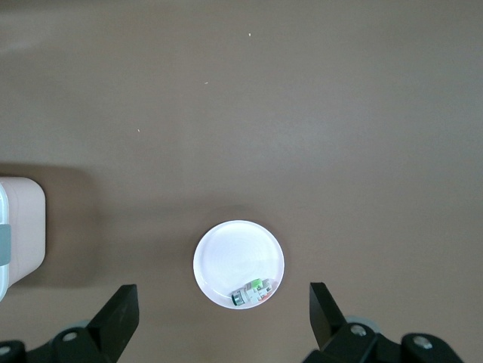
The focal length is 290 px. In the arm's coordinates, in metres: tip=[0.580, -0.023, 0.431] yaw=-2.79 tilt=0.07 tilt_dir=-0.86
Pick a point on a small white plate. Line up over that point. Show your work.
Small white plate: at (238, 252)
Going straight down, the gripper lands at: (241, 201)
Error right in the image: about -0.008 m
Error up in the image: about -0.107 m
Image right, in the arm's axes = (cos(yaw), sin(yaw)) = (cos(-2.79), sin(-2.79)) = (-0.939, -0.344)
Image up, in the arm's axes = (-sin(yaw), cos(yaw)) = (0.344, -0.939)
Move = error right * image right + error up * image up = -0.008 * (-0.939, -0.344) + (-0.107) * (0.344, -0.939) = (-0.029, 0.103) m
New position = tip + move = (0.580, -0.023) + (-0.029, 0.103) = (0.551, 0.080) m
Distance to move = sqrt((-0.029)^2 + 0.103^2) = 0.107 m
Already lined up (within 0.02 m)? 0.107 >= 0.02, so no
